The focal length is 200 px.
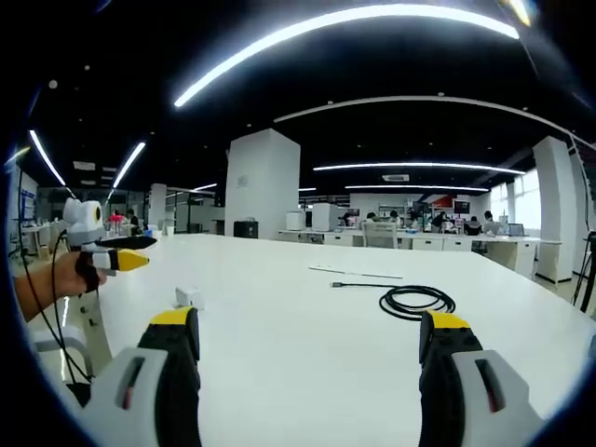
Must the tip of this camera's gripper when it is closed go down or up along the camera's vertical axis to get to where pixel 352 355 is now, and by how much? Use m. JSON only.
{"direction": "down", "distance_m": 0.092}

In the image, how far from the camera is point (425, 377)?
5.8cm

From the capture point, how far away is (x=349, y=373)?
0.157 m

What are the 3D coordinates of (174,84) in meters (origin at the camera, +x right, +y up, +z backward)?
(-1.833, 1.964, -1.661)

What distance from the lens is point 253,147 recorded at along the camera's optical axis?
3369 mm

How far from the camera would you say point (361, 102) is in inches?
96.64

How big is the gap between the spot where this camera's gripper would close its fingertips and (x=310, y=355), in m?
0.113

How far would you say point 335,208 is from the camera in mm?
2903

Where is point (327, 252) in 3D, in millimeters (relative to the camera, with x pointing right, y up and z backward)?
(92, -123, -963)

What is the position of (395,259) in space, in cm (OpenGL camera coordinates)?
(37.5, -13.7, -78.8)

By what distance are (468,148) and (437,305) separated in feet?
16.149

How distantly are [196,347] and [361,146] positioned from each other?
471.1 centimetres

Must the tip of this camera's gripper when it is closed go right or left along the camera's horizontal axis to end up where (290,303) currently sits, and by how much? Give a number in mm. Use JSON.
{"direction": "left", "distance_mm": 46}

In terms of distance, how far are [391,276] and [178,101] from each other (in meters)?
3.051

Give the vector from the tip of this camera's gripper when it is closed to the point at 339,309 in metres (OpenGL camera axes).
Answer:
(0.043, -0.089, -0.197)

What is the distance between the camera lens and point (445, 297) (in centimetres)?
31.0

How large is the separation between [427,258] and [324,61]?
7.693 ft

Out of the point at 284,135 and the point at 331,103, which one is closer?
the point at 331,103

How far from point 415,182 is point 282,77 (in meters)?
4.591

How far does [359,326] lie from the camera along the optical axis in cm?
26.0

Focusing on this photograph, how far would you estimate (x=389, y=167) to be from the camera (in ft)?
15.800

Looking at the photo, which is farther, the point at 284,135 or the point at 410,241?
the point at 284,135

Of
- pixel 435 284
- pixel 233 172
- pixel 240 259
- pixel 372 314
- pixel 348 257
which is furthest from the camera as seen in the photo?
pixel 233 172

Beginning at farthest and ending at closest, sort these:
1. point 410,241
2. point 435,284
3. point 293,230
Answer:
1. point 293,230
2. point 410,241
3. point 435,284

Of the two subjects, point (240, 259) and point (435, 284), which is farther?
point (240, 259)

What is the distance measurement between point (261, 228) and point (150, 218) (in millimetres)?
5674

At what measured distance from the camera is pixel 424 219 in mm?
5080
